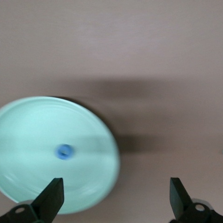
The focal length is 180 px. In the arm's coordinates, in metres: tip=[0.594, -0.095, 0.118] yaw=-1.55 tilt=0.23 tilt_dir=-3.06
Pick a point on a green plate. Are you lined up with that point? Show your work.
Green plate: pixel (11, 140)
Spot straight below the gripper: (120, 127)
Error right in the image ≈ -0.171 m
Error up in the image ≈ -0.012 m
Image right, in the arm's axes = (cos(yaw), sin(yaw)) = (cos(-1.55), sin(-1.55)) = (0.021, -1.000)
Image up, in the arm's axes = (-sin(yaw), cos(yaw)) = (1.000, 0.021)
Move = error right × image right + error up × image up = -0.171 × (0.021, -1.000) + (-0.012) × (1.000, 0.021) = (-0.016, 0.171) m
Target = tip + move = (0.594, -0.095) + (-0.016, 0.171) = (0.578, 0.076) m
Distance to move = √((-0.016)² + 0.171²) = 0.172 m
Lined up (within 0.02 m)? 0.172 ≥ 0.02, so no
